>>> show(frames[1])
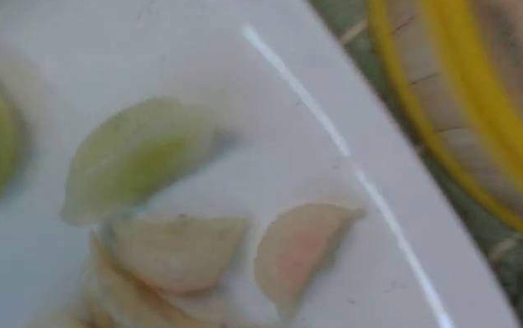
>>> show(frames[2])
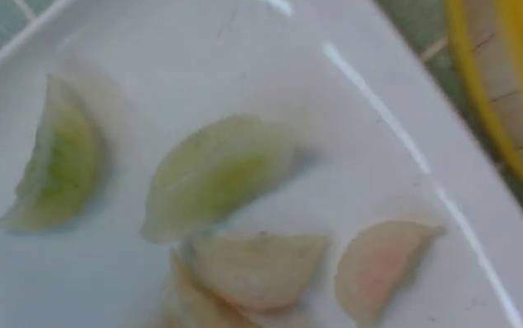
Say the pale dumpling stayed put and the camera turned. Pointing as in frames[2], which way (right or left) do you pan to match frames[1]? right
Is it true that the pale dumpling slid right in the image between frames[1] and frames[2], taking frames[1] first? yes
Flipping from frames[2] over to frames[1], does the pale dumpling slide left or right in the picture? left
